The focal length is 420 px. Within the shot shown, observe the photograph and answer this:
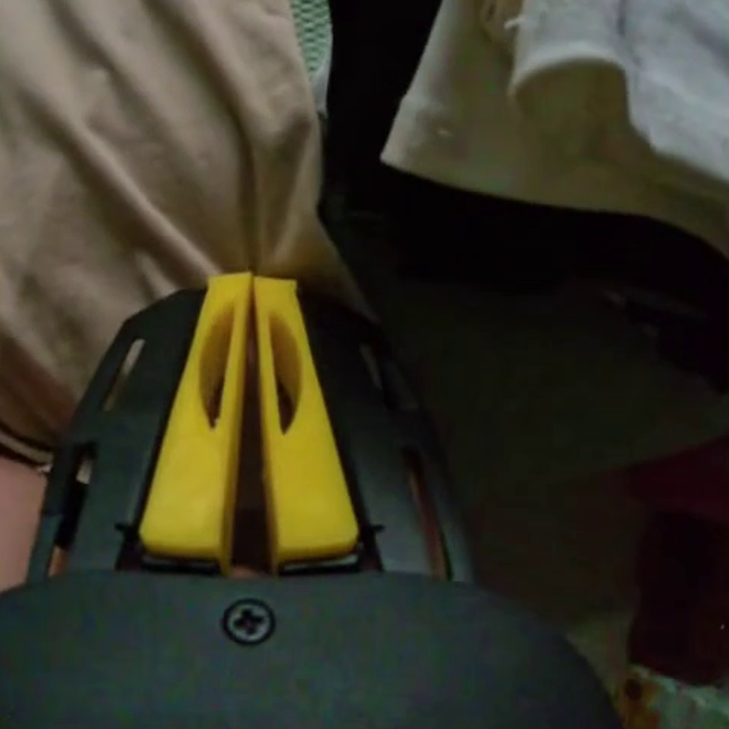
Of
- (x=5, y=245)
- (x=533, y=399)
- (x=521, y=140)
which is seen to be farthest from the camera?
(x=533, y=399)

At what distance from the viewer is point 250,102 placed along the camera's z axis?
16.8 cm

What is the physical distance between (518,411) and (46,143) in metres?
0.281

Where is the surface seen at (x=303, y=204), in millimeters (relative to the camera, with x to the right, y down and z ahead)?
(-24, -67, 169)

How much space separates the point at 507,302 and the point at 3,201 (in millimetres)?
251

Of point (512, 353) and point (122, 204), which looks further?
point (512, 353)

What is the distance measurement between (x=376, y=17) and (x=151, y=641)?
6.53 inches

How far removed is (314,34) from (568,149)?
173 mm

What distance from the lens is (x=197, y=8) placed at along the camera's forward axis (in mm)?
174

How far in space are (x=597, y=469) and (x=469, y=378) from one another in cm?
16.0

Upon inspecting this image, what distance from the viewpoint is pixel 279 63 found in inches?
6.85

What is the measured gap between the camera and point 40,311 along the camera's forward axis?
0.498 ft

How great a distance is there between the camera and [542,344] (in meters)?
0.209

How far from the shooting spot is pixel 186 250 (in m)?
0.165

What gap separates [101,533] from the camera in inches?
2.25

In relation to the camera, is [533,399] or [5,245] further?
[533,399]

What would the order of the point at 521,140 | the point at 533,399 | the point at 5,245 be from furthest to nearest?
the point at 533,399 > the point at 5,245 > the point at 521,140

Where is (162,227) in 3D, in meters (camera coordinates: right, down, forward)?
(-0.085, -0.058, 0.160)

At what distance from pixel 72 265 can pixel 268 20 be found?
16.9 cm

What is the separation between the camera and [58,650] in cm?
3.8

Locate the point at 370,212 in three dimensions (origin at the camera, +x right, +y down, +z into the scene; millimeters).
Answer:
(4, -61, 165)

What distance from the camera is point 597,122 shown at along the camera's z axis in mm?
76

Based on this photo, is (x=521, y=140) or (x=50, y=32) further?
(x=50, y=32)
